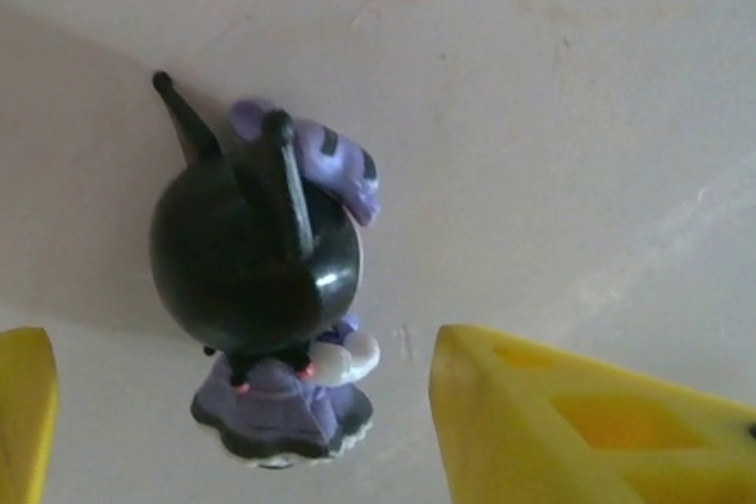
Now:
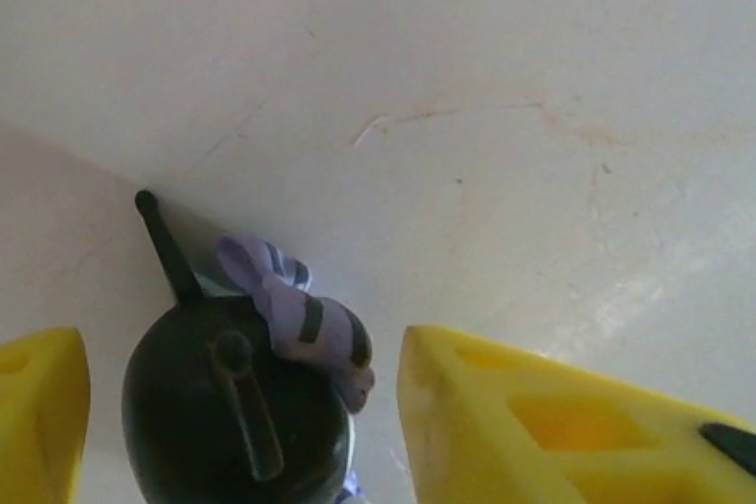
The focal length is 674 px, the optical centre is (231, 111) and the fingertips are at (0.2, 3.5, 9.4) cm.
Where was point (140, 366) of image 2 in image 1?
[165, 209]
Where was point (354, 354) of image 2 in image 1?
[364, 171]
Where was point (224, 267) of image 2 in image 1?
[238, 131]
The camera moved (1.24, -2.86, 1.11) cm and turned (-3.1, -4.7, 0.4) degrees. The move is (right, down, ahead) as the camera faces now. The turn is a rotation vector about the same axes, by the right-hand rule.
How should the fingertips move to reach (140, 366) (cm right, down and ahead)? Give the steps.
In image 1: (165, 209)
Lens distortion: small
Corrected for the turn = (165, 209) rotated by (3.1, 4.7, -0.4) degrees = (221, 172)
Shift in y = 172 − 366 = -194 px
Pixels from centre = 172 − 111 = 61 px
Depth = (focal length × move down − pixels from centre × move ahead) / shift = (674 × (-2.86) − 61 × 1.11) / (-194) = (-1927.64 − 67.71) / (-194) = -1995.35 / (-194) = 10.3 cm
Right of the camera = (x − centre x) × depth / focal length = (140 − 231) × 10.3 / 674 = -1.4 cm
Down from the camera = (y − centre y) × depth / focal length = (366 − 111) × 10.3 / 674 = 3.9 cm
From the fingertips = (right, down, depth) − fingertips = (-1.4, 3.9, 10.3) − (0.2, 3.5, 9.4) = (-1.6, 0.4, 0.9) cm
Between the fingers? maybe
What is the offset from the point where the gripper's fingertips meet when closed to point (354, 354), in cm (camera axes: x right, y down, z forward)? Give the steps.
In image 1: (364, 171)
Lens distortion: small
Corrected for the turn = (364, 171) rotated by (3.1, 4.7, -0.4) degrees = (422, 134)
Shift in y = 134 − 354 = -220 px
Pixels from centre = 134 − 111 = 23 px
Depth = (focal length × move down − pixels from centre × move ahead) / shift = (674 × (-2.86) − 23 × 1.11) / (-220) = (-1927.64 − 25.53) / (-220) = -1953.17 / (-220) = 8.9 cm
Right of the camera = (x − centre x) × depth / focal length = (354 − 231) × 8.9 / 674 = 1.6 cm
Down from the camera = (y − centre y) × depth / focal length = (354 − 111) × 8.9 / 674 = 3.2 cm
From the fingertips = (right, down, depth) − fingertips = (1.6, 3.2, 8.9) − (0.2, 3.5, 9.4) = (1.4, -0.3, -0.5) cm
Between the fingers? yes
